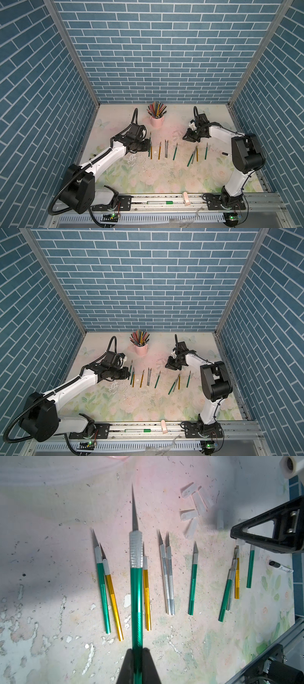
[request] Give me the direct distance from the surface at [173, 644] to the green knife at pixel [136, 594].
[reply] 8.0 inches.
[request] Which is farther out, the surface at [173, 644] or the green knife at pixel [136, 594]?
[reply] The surface at [173, 644].
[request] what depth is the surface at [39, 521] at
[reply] 5.4 inches.
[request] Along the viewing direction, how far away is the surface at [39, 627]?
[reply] 5.3 inches.
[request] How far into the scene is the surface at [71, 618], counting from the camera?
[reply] 6.0 inches.
